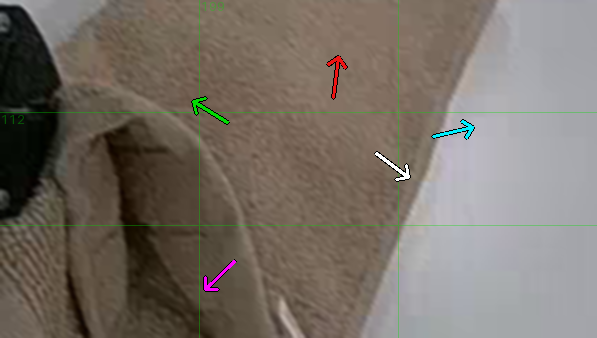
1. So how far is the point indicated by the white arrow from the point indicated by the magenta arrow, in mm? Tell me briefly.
Around 132mm, point to point.
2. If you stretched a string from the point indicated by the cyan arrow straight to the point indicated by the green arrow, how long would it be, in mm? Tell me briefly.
About 180mm apart.
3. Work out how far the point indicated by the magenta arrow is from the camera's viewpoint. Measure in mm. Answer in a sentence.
That's 218mm.
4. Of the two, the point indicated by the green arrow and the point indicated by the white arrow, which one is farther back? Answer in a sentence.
The point indicated by the white arrow, it's more distant.
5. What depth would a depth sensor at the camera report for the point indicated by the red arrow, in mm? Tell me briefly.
Estimated at 318mm.
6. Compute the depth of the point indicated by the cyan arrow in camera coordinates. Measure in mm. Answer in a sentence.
The depth is 366mm.
